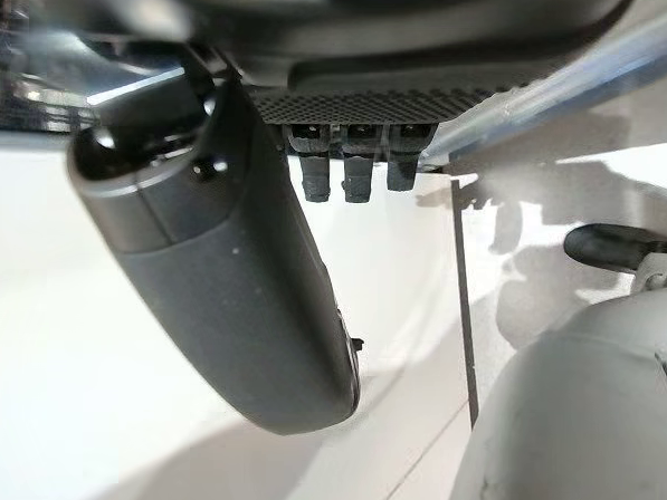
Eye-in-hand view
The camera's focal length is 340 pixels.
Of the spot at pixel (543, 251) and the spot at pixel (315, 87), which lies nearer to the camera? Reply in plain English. The spot at pixel (315, 87) is nearer.
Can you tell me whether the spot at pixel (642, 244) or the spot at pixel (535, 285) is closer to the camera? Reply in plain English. It's the spot at pixel (642, 244).
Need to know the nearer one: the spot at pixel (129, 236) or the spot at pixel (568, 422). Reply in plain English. The spot at pixel (129, 236) is closest.
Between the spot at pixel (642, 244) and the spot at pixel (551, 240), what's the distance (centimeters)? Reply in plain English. About 15.0 cm.
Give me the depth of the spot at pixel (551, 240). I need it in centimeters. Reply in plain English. The spot at pixel (551, 240) sits about 66.9 cm away.
